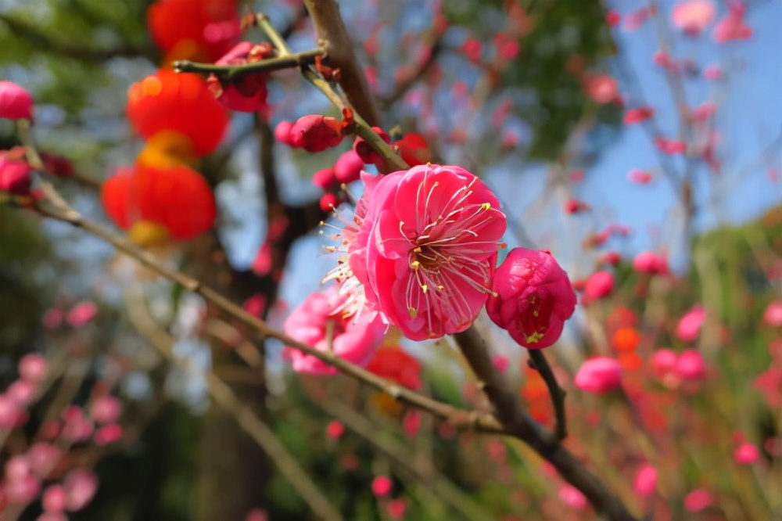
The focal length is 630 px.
(1) Please report the distance between the lens and the pink flower bud at pixel (x=531, y=297). Measure in centimetres. Round it. Number only.
Solution: 9
